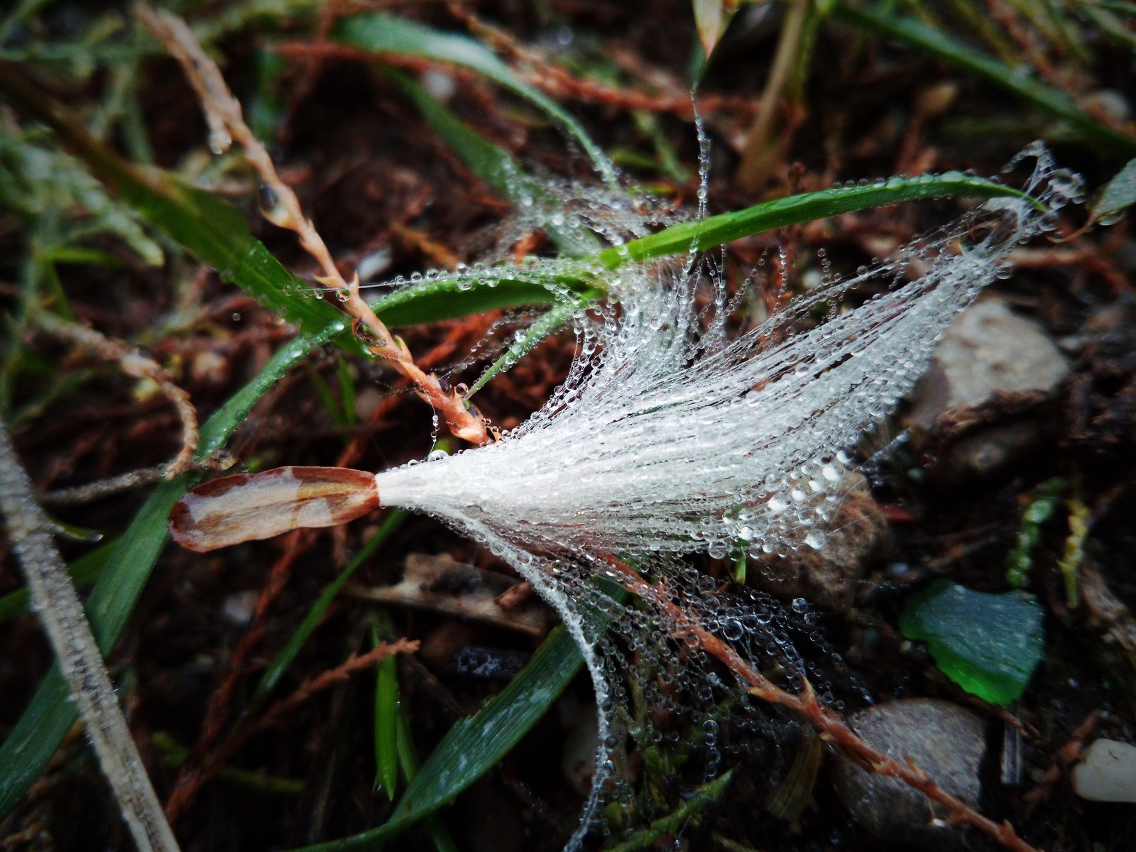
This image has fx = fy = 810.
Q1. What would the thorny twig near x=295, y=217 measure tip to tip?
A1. The span of the thorny twig near x=295, y=217 along its longest direction is 0.023 m.

